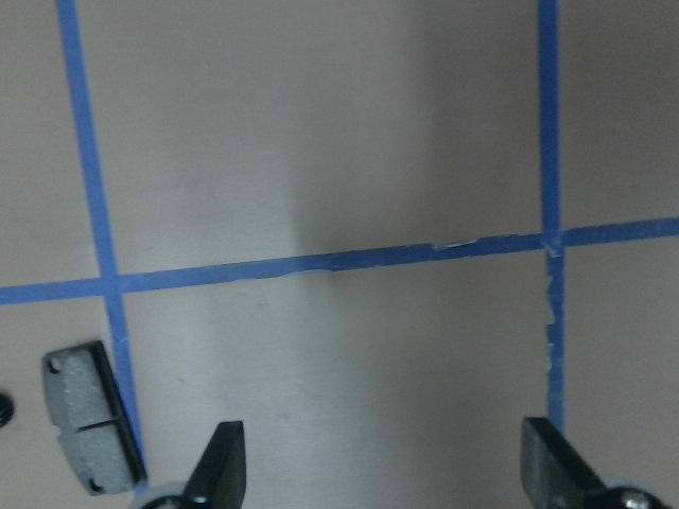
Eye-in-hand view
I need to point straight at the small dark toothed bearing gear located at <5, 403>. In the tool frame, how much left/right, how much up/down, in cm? left by 20.3 cm, down by 3.8 cm
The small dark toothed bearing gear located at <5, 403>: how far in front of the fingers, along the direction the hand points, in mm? around 114 mm
